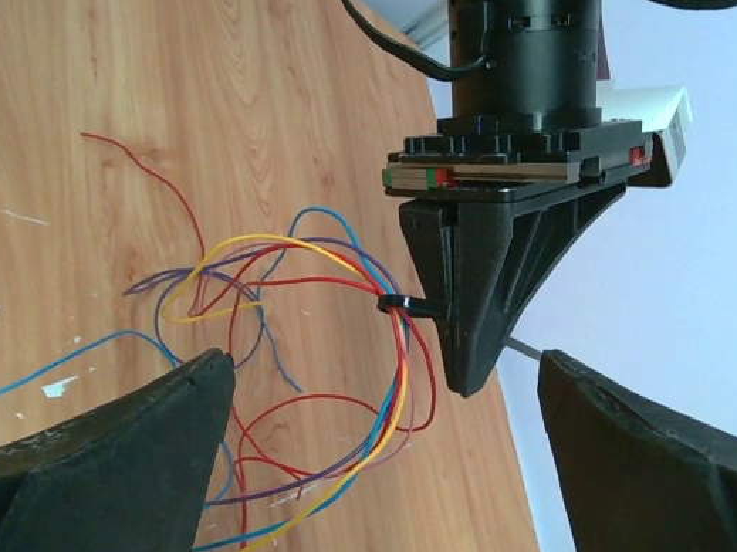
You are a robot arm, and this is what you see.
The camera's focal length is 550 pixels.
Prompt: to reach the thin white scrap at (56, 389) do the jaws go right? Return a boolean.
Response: False

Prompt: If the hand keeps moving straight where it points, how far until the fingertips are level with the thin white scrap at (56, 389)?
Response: Approx. 2.4 inches.

